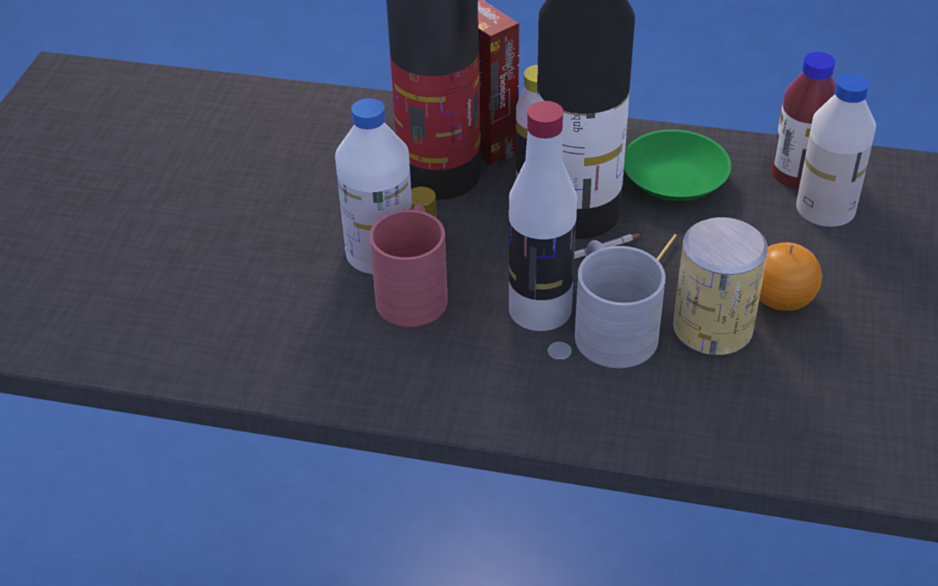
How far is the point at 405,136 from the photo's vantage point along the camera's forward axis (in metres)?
1.360

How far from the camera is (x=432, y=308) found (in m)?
1.261

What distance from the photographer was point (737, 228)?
1.193 meters

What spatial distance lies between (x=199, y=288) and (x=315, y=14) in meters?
1.592

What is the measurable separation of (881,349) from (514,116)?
448 mm

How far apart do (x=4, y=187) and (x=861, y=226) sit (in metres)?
0.897

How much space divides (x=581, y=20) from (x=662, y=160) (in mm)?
287

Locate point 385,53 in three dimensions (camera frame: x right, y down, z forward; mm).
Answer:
(-166, -480, 2685)

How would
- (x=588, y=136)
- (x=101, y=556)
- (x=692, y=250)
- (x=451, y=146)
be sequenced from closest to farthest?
(x=692, y=250) < (x=588, y=136) < (x=451, y=146) < (x=101, y=556)

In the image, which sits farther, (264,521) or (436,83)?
(264,521)

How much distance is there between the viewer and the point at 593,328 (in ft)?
3.940

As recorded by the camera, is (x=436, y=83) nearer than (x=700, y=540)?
Yes

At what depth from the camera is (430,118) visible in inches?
52.30

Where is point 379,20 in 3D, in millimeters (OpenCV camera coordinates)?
(-184, -564, 2773)

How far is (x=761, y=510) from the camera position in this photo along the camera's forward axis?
3.719 ft

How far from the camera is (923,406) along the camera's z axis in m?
1.184

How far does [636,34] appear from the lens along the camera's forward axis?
2.718m

